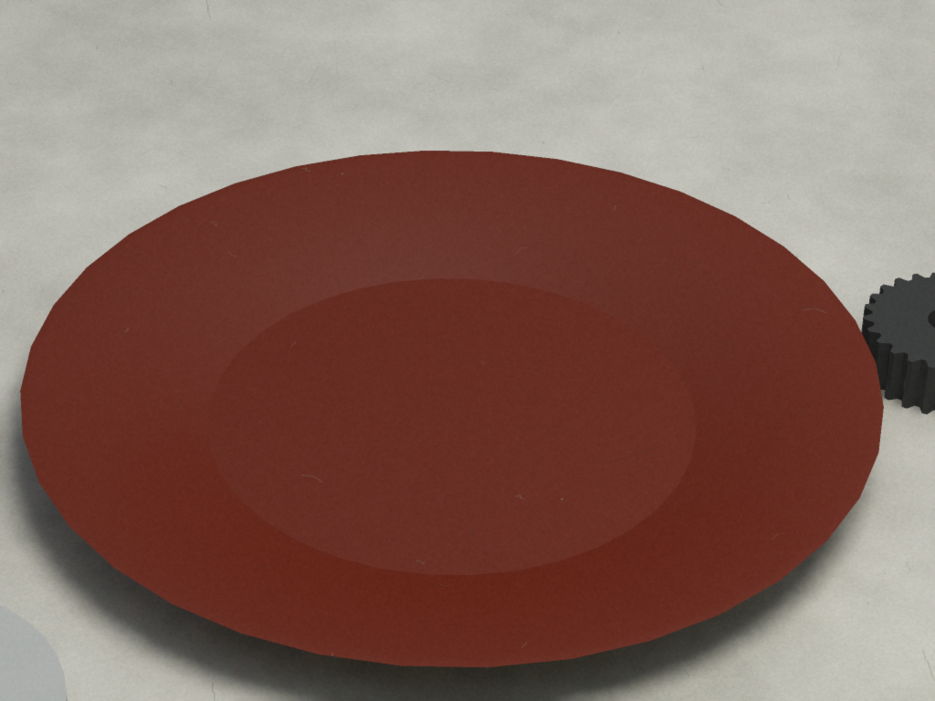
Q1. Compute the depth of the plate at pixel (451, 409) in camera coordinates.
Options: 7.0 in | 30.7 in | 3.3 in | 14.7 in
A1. 30.7 in

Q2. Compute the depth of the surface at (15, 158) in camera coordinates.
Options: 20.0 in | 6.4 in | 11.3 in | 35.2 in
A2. 35.2 in

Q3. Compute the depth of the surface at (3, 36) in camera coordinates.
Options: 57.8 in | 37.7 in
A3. 37.7 in

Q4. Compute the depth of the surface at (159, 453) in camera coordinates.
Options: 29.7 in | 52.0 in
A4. 29.7 in

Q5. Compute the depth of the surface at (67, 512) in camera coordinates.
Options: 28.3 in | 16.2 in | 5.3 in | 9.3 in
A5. 28.3 in

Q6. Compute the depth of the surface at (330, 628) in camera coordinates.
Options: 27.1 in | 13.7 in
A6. 27.1 in

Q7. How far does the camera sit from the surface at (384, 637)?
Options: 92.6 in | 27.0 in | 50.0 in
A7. 27.0 in

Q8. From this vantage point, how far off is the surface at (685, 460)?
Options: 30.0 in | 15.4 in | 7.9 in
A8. 30.0 in

